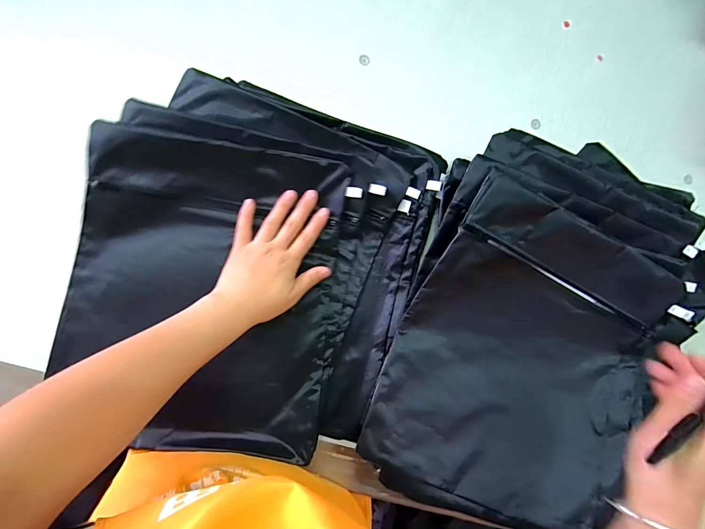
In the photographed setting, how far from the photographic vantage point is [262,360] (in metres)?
0.402

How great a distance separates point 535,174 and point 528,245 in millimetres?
81

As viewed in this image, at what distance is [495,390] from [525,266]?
5.92 inches

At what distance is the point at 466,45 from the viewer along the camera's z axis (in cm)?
47.7

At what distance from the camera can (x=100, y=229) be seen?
381 mm

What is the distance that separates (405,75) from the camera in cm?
46.0

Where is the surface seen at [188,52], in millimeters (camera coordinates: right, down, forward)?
(-197, -254, 426)

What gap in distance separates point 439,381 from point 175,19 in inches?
20.60

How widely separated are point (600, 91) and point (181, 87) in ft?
1.799

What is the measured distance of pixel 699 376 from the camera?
278mm

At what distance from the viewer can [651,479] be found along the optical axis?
0.259 m

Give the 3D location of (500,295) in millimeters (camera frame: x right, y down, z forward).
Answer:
(171, 36, 410)

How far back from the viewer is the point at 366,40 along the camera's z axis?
450 millimetres

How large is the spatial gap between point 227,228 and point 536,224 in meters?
0.342

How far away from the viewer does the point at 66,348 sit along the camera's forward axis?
0.361m

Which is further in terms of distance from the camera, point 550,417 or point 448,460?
point 550,417

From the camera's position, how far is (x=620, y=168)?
419mm

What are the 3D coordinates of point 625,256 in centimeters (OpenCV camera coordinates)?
(31.2, -0.9, 40.5)

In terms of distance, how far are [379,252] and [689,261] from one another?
36.8 cm

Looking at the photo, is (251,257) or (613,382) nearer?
(251,257)

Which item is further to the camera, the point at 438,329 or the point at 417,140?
the point at 417,140
